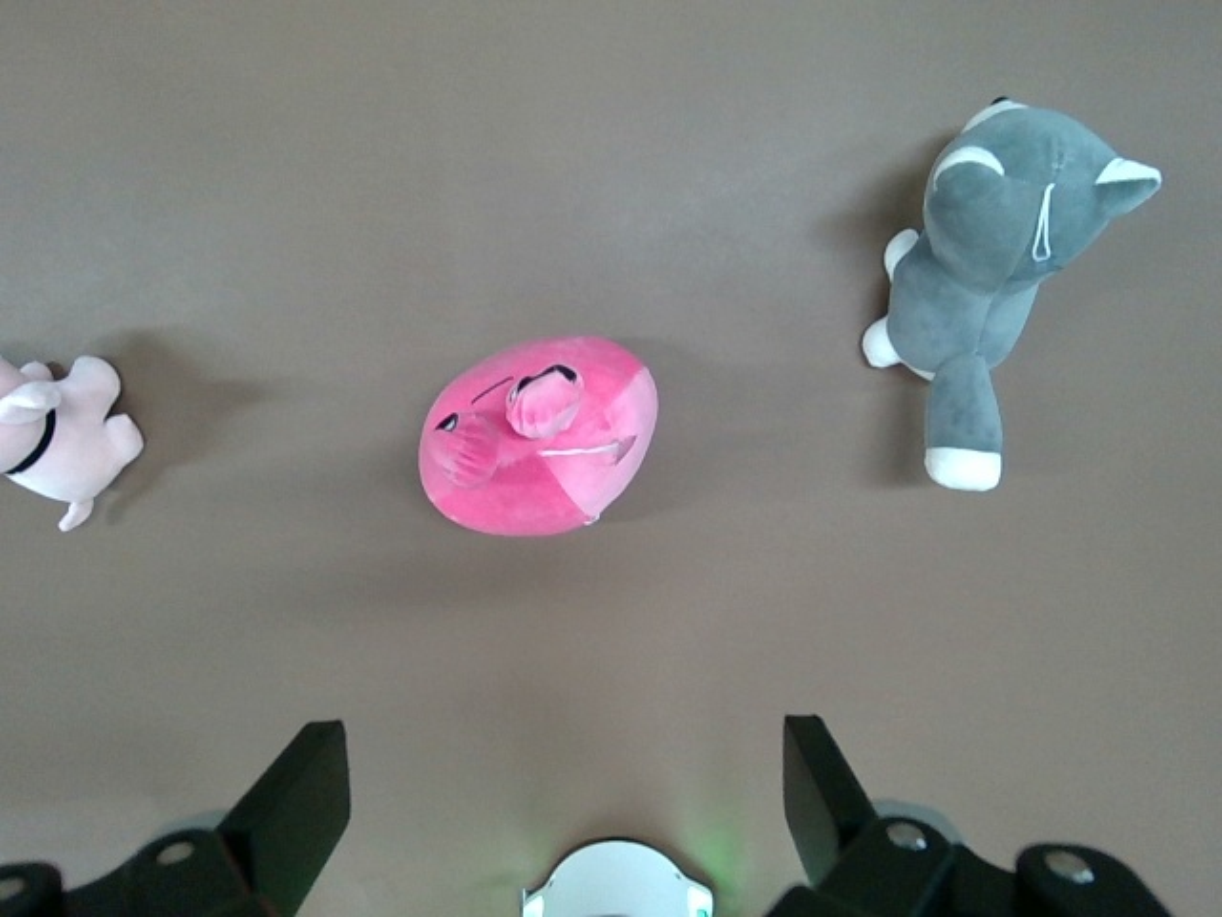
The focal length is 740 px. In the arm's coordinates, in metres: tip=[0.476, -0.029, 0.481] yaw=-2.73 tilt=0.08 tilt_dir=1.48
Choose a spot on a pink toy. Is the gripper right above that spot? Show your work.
Pink toy: pixel (537, 438)
Where the gripper would land: (614, 452)
Offset right in the image ~ -0.046 m
Offset up in the image ~ 0.018 m
Image right, in the arm's axes = (cos(yaw), sin(yaw)) = (cos(-2.73), sin(-2.73)) = (-0.916, -0.400)
Image up, in the arm's axes = (-sin(yaw), cos(yaw)) = (0.400, -0.916)
Move = offset right * image right + offset up * image up = -0.046 * (-0.916, -0.400) + 0.018 * (0.400, -0.916) = (0.049, 0.002) m
Target = tip + move = (0.476, -0.029) + (0.049, 0.002) = (0.525, -0.027) m
Length of the move = sqrt(0.049**2 + 0.002**2) = 0.049 m
Lined up (within 0.02 m)? 0.049 >= 0.02, so no
